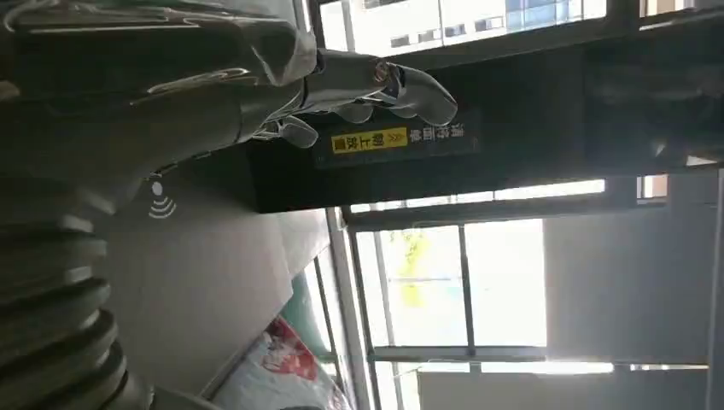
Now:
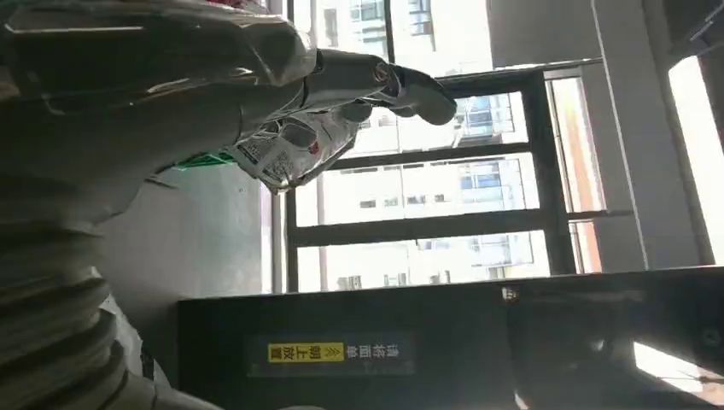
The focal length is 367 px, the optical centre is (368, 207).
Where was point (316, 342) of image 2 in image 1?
[379, 130]
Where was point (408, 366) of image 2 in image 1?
[474, 145]
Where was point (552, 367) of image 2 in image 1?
[629, 133]
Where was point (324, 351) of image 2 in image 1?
[387, 137]
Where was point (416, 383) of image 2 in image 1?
[481, 160]
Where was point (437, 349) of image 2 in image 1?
[504, 125]
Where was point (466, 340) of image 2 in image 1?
[536, 112]
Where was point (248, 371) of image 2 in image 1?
[315, 165]
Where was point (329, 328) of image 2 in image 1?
[390, 114]
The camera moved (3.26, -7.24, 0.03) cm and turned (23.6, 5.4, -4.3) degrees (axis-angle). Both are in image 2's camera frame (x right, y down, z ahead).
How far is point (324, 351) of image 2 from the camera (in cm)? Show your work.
In image 1: (387, 137)
Lens distortion: small
Corrected for the turn = (387, 137) rotated by (-23.6, -5.4, 4.3) degrees = (351, 291)
Parallax in y = 291 - 351 = -60 px
Pixels from centre = 291 - 207 = 84 px
Depth = (focal length * move down - pixels from centre * move ahead) / parallax = (367 * (-7.24) - 84 * 0.03) / (-60) = (-2657.08 - 2.52) / (-60) = -2659.6 / (-60) = 44.3 cm
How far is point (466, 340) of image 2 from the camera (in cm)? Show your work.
In image 1: (536, 112)
Lens distortion: small
Corrected for the turn = (536, 112) rotated by (-23.6, -5.4, 4.3) degrees = (494, 277)
Parallax in y = 277 - 340 = -63 px
Pixels from centre = 277 - 207 = 70 px
Depth = (focal length * move down - pixels from centre * move ahead) / parallax = (367 * (-7.24) - 70 * 0.03) / (-63) = (-2657.08 - 2.1) / (-63) = -2659.18 / (-63) = 42.2 cm
